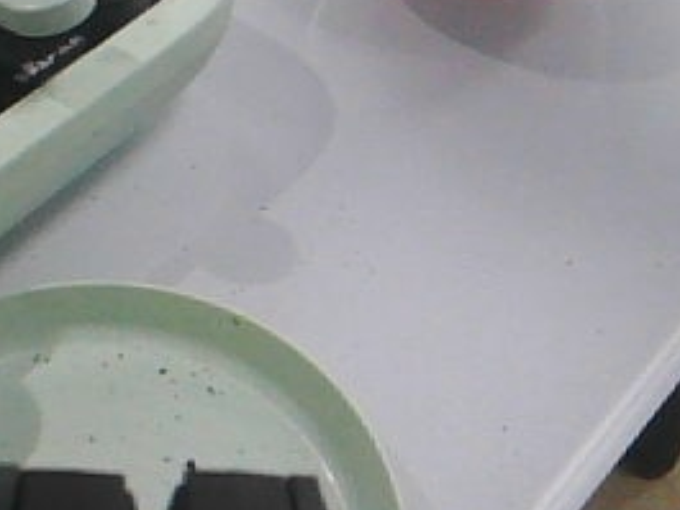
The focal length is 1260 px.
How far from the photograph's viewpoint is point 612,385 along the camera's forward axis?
42.1cm

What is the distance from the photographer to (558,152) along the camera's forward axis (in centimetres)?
48.5

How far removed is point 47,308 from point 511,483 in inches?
6.12

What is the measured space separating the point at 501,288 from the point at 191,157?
0.123 m

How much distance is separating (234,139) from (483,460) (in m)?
0.157

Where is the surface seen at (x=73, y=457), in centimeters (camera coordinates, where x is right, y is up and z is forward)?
(-8.2, -6.3, 38.3)

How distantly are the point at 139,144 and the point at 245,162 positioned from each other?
0.041 m

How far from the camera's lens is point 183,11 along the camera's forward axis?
434 millimetres

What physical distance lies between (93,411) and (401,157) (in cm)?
15.8

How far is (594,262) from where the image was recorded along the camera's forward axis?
1.486 ft

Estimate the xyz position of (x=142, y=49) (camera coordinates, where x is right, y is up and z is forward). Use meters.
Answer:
(-0.066, 0.069, 0.420)

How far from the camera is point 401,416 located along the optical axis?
0.407 m

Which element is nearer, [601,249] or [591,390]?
[591,390]

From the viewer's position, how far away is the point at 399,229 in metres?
0.456

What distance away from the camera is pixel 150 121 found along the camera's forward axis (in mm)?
480

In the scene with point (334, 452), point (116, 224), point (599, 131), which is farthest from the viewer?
point (599, 131)

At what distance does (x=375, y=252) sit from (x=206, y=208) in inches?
2.48

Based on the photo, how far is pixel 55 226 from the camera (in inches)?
17.42

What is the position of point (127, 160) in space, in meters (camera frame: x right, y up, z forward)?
(-0.079, 0.036, 0.466)

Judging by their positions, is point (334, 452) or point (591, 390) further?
point (591, 390)

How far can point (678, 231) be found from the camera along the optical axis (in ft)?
1.526

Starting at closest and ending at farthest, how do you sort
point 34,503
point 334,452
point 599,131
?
point 34,503 → point 334,452 → point 599,131

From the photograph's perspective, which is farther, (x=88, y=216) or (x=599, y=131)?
(x=599, y=131)
